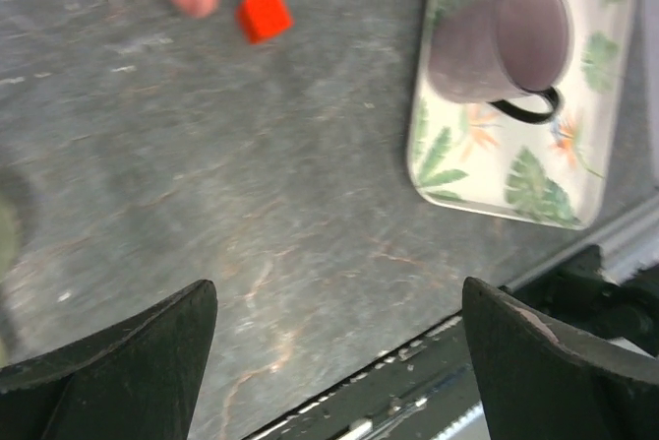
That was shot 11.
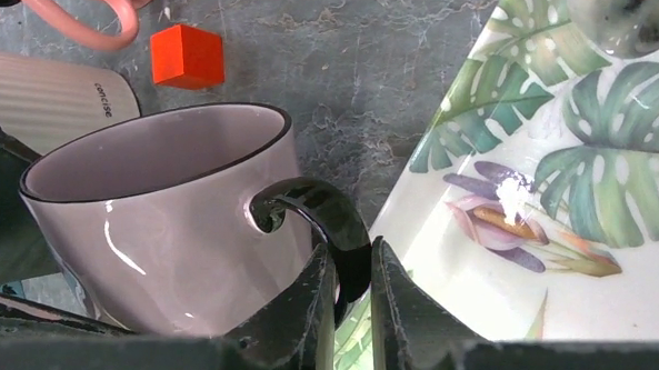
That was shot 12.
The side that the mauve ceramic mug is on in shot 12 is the left.
